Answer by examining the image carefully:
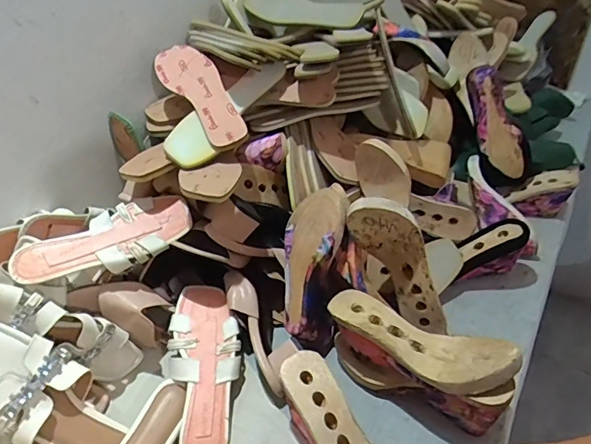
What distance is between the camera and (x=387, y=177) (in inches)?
28.18

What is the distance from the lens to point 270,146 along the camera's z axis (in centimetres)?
72.1

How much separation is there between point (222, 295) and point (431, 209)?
366 mm

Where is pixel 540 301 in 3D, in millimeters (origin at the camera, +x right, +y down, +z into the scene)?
(385, 124, 717)

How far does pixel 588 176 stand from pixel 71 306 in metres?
1.288

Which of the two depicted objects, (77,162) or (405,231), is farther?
(77,162)

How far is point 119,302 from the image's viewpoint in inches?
24.56

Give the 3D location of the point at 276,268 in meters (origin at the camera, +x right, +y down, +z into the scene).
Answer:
(-0.029, 0.071, 0.702)

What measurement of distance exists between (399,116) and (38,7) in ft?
1.903

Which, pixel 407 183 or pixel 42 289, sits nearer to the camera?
pixel 42 289

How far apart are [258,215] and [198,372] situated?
0.228 metres

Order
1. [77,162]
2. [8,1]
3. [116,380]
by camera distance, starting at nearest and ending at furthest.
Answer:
[8,1]
[116,380]
[77,162]

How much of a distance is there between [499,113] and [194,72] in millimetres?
557

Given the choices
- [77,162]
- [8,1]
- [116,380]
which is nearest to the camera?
[8,1]

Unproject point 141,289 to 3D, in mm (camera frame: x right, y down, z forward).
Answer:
(-217, 96, 646)

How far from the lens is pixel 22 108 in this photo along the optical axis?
2.049 feet

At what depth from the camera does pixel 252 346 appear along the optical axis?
642 mm

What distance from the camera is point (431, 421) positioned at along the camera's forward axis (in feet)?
1.915

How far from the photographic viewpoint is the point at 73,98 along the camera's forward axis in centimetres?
68.6

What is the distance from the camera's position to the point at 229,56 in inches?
26.41

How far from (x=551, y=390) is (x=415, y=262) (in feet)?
3.335

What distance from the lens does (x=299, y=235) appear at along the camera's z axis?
641mm

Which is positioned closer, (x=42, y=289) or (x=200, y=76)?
(x=42, y=289)
